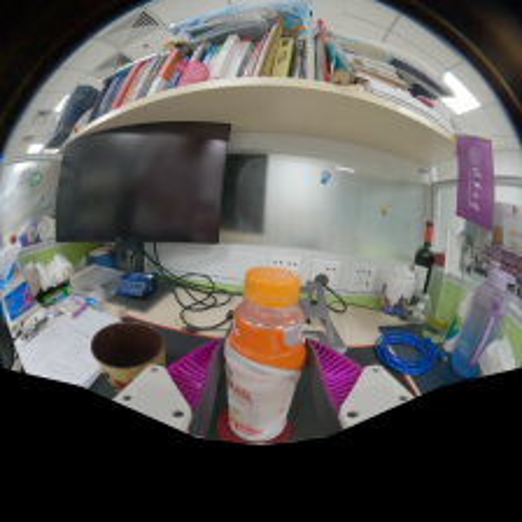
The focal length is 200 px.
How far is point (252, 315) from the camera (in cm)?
12.5
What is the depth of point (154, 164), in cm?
41.6
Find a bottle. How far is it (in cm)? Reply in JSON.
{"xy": [264, 353], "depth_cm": 12.2}
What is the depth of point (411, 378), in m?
0.229
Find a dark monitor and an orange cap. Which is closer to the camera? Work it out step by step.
Dark monitor: at (150, 182), depth ≈ 42.7 cm
Orange cap: at (271, 287), depth ≈ 12.0 cm
Comparison: 12.0 < 42.7
Closer to the camera: orange cap
